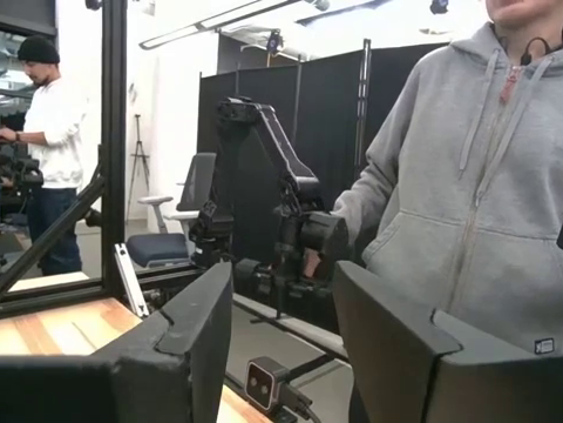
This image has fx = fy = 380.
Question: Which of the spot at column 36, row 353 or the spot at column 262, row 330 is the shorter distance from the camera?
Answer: The spot at column 36, row 353.

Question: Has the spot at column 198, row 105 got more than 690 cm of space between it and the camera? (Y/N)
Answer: N.

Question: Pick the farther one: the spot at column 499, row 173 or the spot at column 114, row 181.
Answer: The spot at column 114, row 181.

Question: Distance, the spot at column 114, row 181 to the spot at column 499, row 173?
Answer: 62.5 cm.

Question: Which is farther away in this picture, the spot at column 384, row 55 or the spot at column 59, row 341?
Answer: The spot at column 384, row 55.

